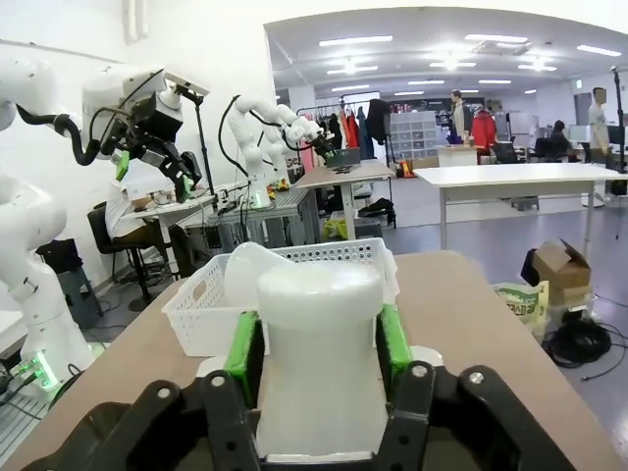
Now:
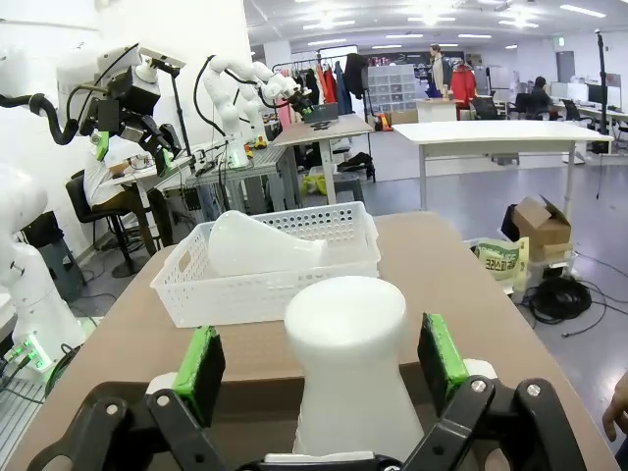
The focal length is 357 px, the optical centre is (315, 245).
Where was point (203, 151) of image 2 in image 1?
[226, 191]
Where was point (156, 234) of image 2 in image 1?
[175, 269]
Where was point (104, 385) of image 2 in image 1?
[105, 404]
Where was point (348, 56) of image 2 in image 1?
[371, 101]
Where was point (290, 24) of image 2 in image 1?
[315, 68]
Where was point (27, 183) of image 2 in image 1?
[47, 202]
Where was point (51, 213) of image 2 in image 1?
[71, 241]
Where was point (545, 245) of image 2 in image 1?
[564, 289]
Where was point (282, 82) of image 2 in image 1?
[305, 126]
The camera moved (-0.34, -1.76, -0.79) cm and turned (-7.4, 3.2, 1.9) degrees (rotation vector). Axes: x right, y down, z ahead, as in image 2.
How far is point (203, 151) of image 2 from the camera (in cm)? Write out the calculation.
In image 1: (226, 191)
Lens distortion: small
With the camera's turn undone = (226, 191) rotated by (7.4, -3.2, -1.9) degrees = (199, 145)
Parallax in y = 145 - 151 = -6 px, too small to triangulate
Estimated depth: about 239.8 cm
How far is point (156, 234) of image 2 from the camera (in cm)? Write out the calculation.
In image 1: (175, 269)
Lens distortion: too large to triangulate
Estimated depth: about 247.6 cm
